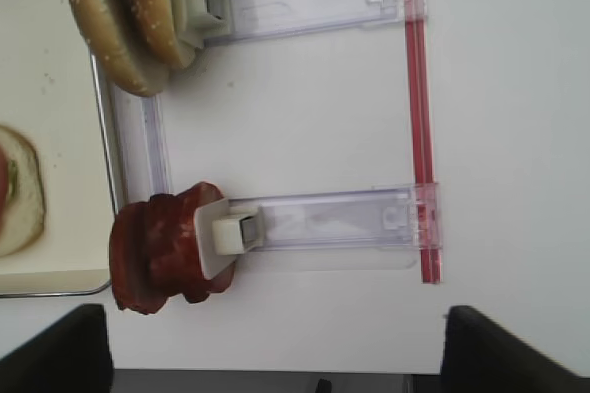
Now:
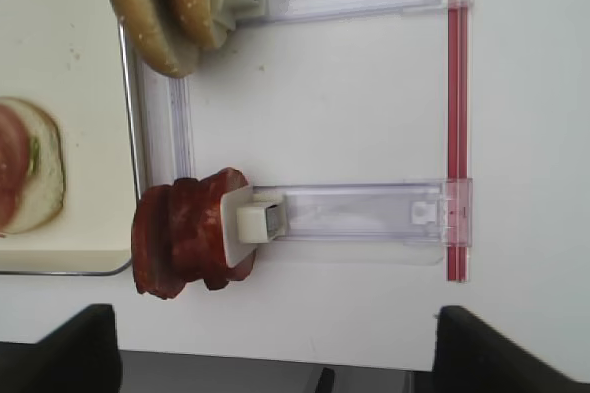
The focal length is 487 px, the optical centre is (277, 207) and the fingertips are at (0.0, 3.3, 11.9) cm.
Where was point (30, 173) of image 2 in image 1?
[9, 196]
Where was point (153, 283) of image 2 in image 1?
[133, 299]
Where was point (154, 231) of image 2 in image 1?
[131, 247]
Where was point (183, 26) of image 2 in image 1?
[150, 47]
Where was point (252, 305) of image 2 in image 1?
[234, 317]
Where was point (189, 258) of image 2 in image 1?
[167, 272]
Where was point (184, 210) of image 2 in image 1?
[160, 225]
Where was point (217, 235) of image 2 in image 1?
[192, 248]
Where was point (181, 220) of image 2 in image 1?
[157, 235]
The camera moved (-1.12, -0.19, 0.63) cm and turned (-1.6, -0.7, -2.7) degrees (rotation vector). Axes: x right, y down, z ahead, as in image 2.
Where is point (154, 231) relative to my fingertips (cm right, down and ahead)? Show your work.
In image 1: (131, 247)
Lens distortion: small
Without the rotation = (131, 247) rotated by (1.6, 0.7, 2.7) degrees = (136, 226)
Shift in x = 136 − 154 = -18 px
Pixels from centre = 136 − 277 = -141 px
Depth = (focal length × move right − pixels from centre × move ahead) ÷ shift = (487 × (-1.12) − (-141) × 0.63) ÷ (-18) = (-545.44 − (-88.83)) ÷ (-18) = -456.61 ÷ (-18) = 25.4 cm
Right of the camera = (x − centre x) × depth ÷ focal length = (154 − 277) × 25.4 ÷ 487 = -6.4 cm
Down from the camera = (y − centre y) × depth ÷ focal length = (231 − 207) × 25.4 ÷ 487 = 1.3 cm
Offset = (right, down, depth) − fingertips = (-6.4, 1.3, 25.4) − (0.0, 3.3, 11.9) = (-6.4, -2.0, 13.5) cm
If I closed now, would that point be between the fingertips? no
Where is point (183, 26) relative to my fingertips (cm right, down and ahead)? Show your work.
In image 1: (150, 47)
Lens distortion: small
Without the rotation = (150, 47) rotated by (1.6, 0.7, 2.7) degrees = (163, 27)
Shift in x = 163 − 183 = -20 px
Pixels from centre = 163 − 277 = -114 px
Depth = (focal length × move right − pixels from centre × move ahead) ÷ shift = (487 × (-1.12) − (-114) × 0.63) ÷ (-20) = (-545.44 − (-71.82)) ÷ (-20) = -473.62 ÷ (-20) = 23.7 cm
Right of the camera = (x − centre x) × depth ÷ focal length = (183 − 277) × 23.7 ÷ 487 = -4.6 cm
Down from the camera = (y − centre y) × depth ÷ focal length = (26 − 207) × 23.7 ÷ 487 = -8.8 cm
Offset = (right, down, depth) − fingertips = (-4.6, -8.8, 23.7) − (0.0, 3.3, 11.9) = (-4.6, -12.1, 11.8) cm
If I closed now, would that point be between the fingertips? no
